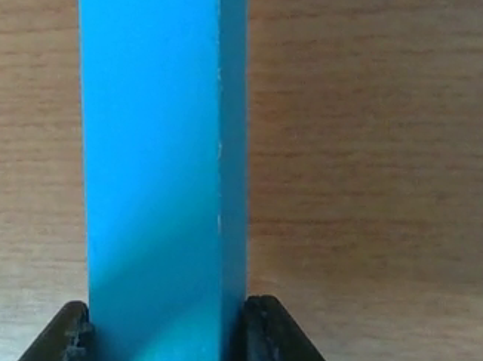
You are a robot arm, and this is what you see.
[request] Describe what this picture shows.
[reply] A long, bright blue bar-shaped object extends up from between two black gripper fingers, over a brown wood-grain surface.
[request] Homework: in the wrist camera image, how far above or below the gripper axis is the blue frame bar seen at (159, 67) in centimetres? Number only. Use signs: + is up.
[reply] +4.5
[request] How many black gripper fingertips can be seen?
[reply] Two fingertips.
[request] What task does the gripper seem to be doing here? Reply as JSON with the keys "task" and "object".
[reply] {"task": "gripping or positioned to grip an object", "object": "long blue bar-shaped piece"}
